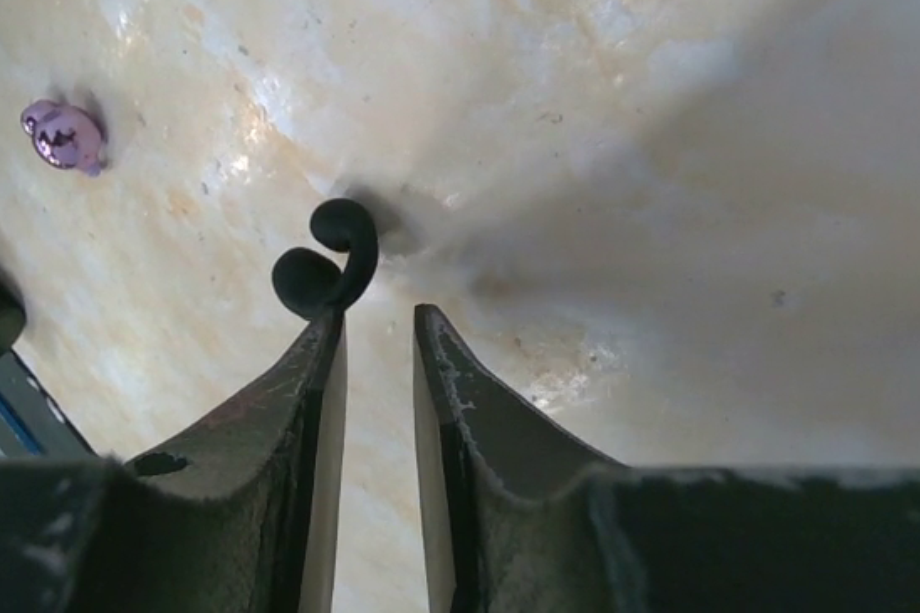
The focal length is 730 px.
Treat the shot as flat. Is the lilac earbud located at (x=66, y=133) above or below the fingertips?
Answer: above
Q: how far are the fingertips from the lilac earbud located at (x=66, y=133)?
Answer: 116 millimeters
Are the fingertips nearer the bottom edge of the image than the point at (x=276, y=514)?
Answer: no
